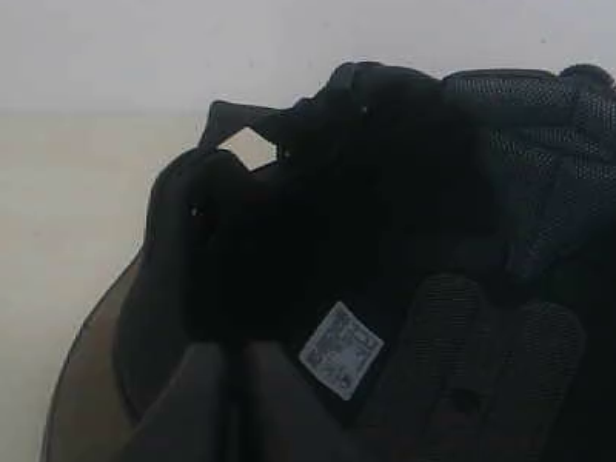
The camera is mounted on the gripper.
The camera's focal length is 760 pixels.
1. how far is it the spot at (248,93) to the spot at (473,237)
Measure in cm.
About 35.2 centimeters
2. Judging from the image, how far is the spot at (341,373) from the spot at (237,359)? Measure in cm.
About 23.3 centimeters
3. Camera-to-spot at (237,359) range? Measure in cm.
About 11.3 centimeters
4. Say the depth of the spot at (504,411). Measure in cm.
About 33.0 centimeters
